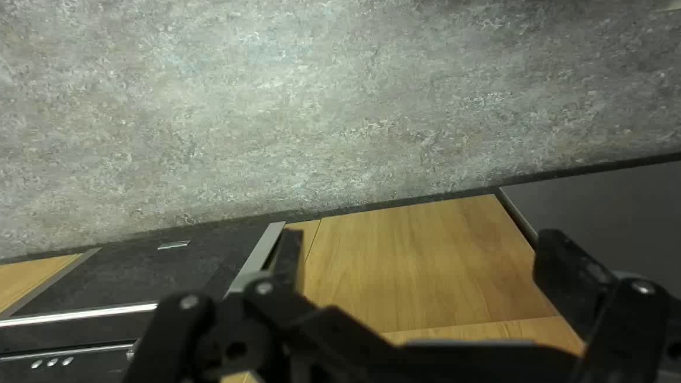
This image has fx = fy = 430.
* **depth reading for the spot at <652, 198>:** 89.5cm
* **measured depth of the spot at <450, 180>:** 122.6cm
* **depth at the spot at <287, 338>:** 9.6cm
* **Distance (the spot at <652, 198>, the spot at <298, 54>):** 88.2cm
